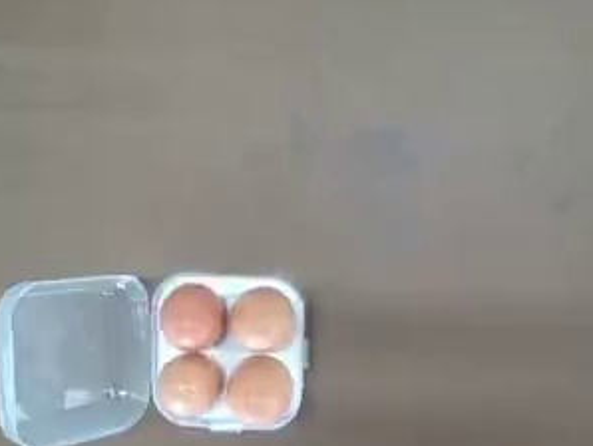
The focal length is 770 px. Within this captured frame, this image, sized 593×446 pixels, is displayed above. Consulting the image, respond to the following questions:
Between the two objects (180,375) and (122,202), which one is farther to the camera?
(122,202)

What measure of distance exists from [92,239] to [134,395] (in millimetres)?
115

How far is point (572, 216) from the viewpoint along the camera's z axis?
0.510 metres

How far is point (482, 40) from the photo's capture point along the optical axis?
0.513 m

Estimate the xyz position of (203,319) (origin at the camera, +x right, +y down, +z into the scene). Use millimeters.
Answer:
(-58, 61, 483)

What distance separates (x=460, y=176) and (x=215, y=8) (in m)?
0.198

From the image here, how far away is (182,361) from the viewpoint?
0.498 m

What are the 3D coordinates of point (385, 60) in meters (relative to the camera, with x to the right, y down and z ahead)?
(0.059, -0.106, 0.521)

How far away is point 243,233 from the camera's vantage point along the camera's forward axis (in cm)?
53.6

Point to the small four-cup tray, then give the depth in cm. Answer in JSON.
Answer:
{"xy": [231, 415], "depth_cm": 50.7}

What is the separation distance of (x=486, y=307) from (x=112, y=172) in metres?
0.274

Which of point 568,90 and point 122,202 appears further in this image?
point 122,202

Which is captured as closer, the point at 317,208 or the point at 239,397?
the point at 239,397

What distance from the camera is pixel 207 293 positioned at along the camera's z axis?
1.634 feet

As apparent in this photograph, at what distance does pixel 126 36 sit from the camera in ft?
1.774

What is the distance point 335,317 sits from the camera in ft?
1.740

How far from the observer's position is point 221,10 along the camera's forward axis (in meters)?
0.533

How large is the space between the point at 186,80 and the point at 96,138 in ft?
0.244
